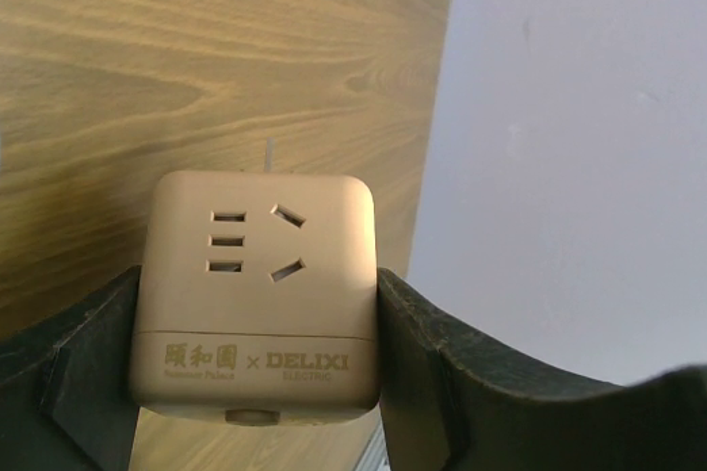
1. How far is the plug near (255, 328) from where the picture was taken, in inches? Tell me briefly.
Along the camera's viewing axis, the plug near (255, 328) is 5 in out.
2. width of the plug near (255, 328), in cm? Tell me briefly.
The width of the plug near (255, 328) is 5 cm.
